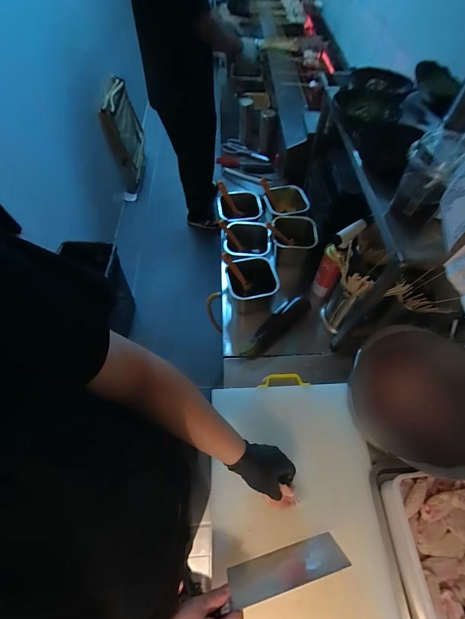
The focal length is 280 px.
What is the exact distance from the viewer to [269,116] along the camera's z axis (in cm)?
106.7

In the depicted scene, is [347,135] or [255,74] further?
[255,74]

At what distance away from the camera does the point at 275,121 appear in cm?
108.5

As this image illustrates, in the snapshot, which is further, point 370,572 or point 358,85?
point 358,85

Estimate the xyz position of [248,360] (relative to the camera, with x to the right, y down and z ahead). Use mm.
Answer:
(44, 139, 726)

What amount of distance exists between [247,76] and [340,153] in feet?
2.963

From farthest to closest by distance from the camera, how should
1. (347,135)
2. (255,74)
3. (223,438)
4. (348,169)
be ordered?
1. (255,74)
2. (348,169)
3. (347,135)
4. (223,438)

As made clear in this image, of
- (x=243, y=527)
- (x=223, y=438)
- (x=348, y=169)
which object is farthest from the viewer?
(x=348, y=169)

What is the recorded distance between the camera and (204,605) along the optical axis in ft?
1.256

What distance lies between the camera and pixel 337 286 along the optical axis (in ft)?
2.376

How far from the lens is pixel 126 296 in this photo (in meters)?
1.446

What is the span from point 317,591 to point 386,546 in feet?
0.495

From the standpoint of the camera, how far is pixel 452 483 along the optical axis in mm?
513

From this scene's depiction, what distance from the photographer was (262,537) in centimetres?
50.7

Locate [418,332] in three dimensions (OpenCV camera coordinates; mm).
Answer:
(385, 49, 556)

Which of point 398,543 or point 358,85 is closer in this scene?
point 398,543

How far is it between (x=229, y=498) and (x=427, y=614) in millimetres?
372

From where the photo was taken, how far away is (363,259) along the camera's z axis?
686 millimetres

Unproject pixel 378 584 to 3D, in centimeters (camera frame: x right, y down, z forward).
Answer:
(26.5, 49.9, 46.9)

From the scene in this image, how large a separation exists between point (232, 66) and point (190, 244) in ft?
3.384

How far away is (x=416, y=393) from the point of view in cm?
54.6

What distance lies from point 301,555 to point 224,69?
202.3 cm

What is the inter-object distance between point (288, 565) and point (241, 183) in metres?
1.119
